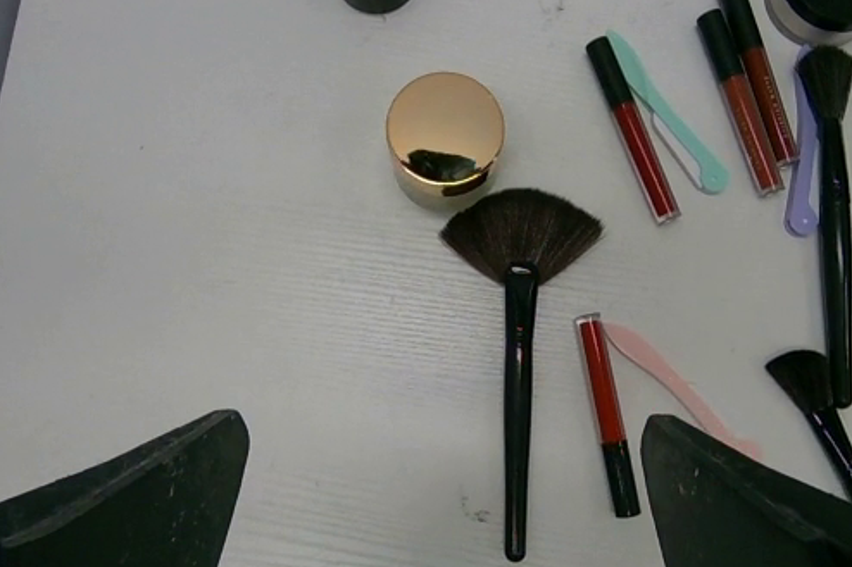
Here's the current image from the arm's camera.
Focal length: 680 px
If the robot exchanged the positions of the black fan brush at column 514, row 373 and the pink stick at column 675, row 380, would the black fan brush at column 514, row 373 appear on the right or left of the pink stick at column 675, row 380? right
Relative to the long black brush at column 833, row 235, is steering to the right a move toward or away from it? toward
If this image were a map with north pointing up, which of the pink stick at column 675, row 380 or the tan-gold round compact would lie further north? the tan-gold round compact
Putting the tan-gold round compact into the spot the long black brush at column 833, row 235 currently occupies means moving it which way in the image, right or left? right
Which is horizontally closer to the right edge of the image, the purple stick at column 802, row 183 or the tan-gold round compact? the purple stick
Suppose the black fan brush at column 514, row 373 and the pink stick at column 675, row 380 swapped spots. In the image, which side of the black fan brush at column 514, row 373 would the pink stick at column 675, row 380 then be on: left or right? left
